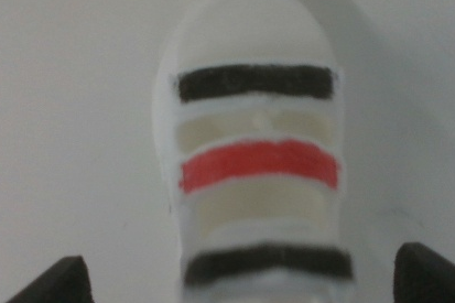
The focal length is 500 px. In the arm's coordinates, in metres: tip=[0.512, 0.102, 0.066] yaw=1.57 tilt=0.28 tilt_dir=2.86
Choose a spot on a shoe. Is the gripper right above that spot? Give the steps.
Shoe: pixel (257, 171)
Where the gripper would land: (250, 274)
Offset right in the picture ≈ 0.003 m
Offset up in the picture ≈ 0.025 m
Picture right, in the arm's axes = (cos(yaw), sin(yaw)) = (cos(1.57), sin(1.57)) = (0.001, 1.000)
Picture up, in the arm's axes = (-sin(yaw), cos(yaw)) = (-1.000, 0.001)
Move = offset right × picture right + offset up × picture up = 0.003 × (0.001, 1.000) + 0.025 × (-1.000, 0.001) = (-0.025, 0.003) m
Goal = tip + move = (0.512, 0.102) + (-0.025, 0.003) = (0.487, 0.105) m
Distance to move = √((-0.025)² + 0.003²) = 0.025 m
Lined up (within 0.02 m)? 0.025 ≥ 0.02, so no
